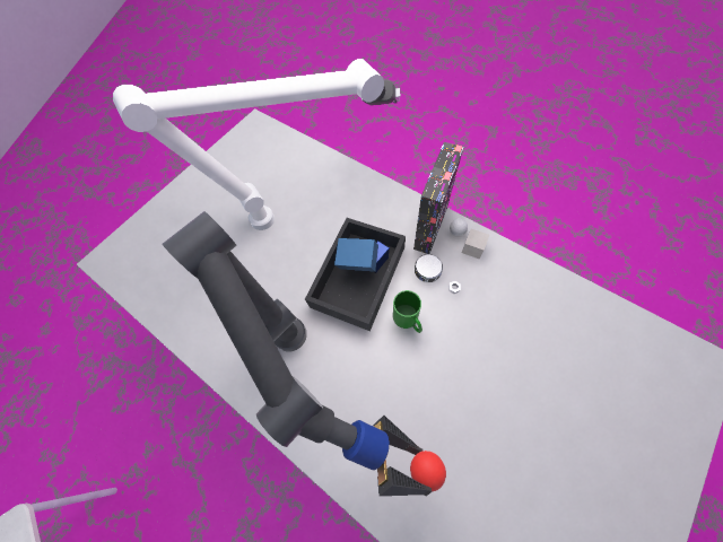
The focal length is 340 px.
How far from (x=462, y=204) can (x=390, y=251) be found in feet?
4.17

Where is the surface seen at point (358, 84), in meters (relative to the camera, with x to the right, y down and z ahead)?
(-0.006, -0.424, 0.772)

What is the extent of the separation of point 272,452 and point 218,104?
154.8 cm

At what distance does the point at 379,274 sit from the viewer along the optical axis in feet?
3.52

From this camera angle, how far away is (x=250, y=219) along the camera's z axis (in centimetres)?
115.9

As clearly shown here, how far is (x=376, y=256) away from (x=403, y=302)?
0.511 ft

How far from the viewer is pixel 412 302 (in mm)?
981

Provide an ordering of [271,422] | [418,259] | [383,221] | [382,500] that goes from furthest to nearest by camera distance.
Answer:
[383,221]
[418,259]
[382,500]
[271,422]

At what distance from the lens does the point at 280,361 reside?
1.826 feet

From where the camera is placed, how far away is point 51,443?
5.703 feet

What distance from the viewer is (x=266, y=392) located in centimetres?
54.1

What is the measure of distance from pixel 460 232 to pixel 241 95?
714mm

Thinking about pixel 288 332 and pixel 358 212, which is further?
pixel 358 212

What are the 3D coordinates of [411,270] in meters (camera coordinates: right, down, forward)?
(0.159, -0.002, 1.075)

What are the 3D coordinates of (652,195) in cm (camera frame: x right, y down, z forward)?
(181.5, -46.9, 212.1)

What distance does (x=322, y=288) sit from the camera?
105.4 centimetres

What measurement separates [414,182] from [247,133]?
1221mm

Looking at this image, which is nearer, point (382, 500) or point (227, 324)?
point (227, 324)

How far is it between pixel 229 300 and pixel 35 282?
247.2cm

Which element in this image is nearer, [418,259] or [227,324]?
[227,324]

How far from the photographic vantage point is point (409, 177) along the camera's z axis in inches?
91.04

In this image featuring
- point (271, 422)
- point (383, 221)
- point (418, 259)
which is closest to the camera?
point (271, 422)

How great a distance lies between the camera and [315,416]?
561 millimetres
